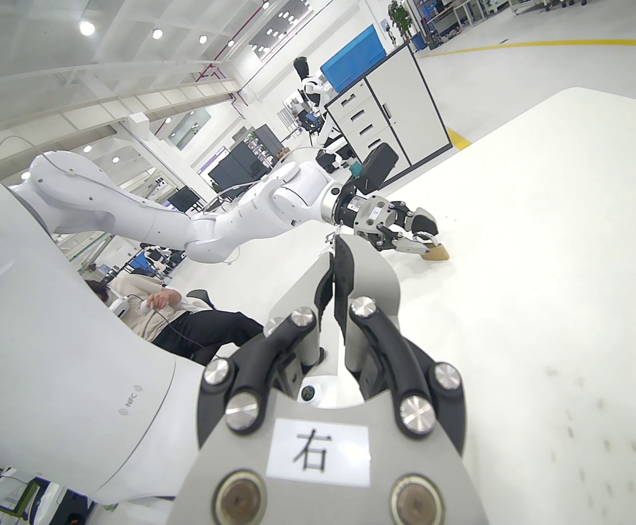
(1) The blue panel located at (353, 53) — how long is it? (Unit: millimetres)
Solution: Approximately 436 millimetres
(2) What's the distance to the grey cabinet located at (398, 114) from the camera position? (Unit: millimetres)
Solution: Approximately 1875 millimetres
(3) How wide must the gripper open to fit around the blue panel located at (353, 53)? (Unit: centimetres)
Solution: Approximately 22.8 centimetres
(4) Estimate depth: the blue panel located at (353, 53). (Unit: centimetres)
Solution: Approximately 162.6 centimetres
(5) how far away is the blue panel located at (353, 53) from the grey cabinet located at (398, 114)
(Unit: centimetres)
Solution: Approximately 55.6 centimetres
